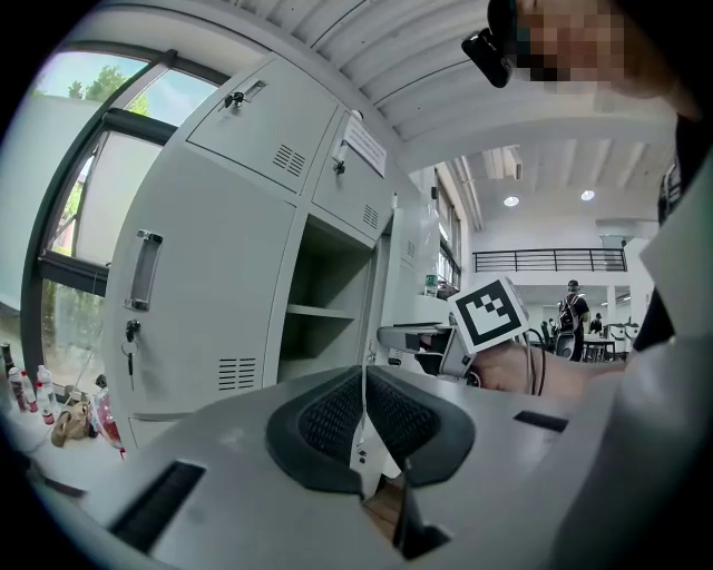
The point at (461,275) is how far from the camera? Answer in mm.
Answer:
About 5301 mm.
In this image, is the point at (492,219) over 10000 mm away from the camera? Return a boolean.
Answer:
False
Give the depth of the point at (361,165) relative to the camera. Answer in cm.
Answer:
About 48.6 cm.
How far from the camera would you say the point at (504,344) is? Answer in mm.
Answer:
About 149 mm.
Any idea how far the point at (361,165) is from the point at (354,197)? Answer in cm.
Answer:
About 13.7 cm.
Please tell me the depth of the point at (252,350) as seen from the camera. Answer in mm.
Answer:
About 269 mm.
